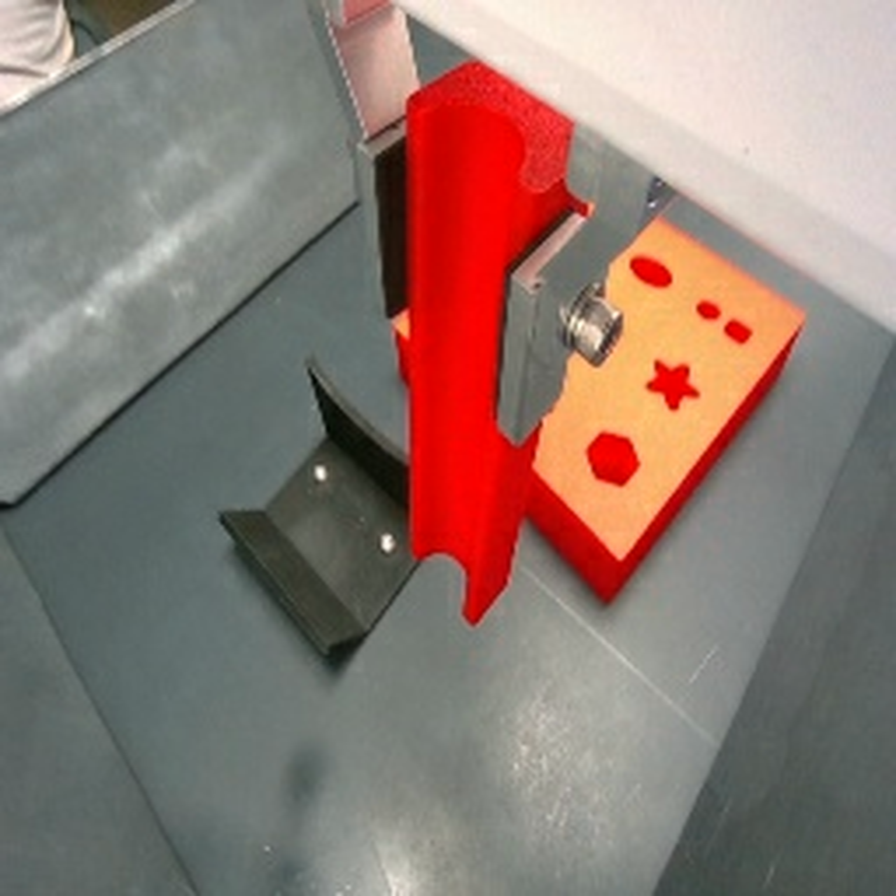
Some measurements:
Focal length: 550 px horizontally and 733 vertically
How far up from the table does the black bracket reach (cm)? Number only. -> 5.1
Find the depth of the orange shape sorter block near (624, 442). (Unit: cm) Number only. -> 37.9
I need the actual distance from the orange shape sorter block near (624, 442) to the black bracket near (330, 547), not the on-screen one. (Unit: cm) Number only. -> 22.0
